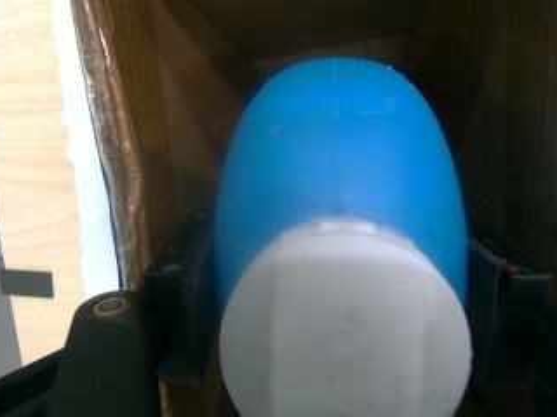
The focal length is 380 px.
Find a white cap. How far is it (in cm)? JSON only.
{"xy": [345, 343], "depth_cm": 5.8}
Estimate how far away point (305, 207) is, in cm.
7.3
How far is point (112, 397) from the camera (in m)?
0.050
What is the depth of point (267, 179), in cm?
7.7
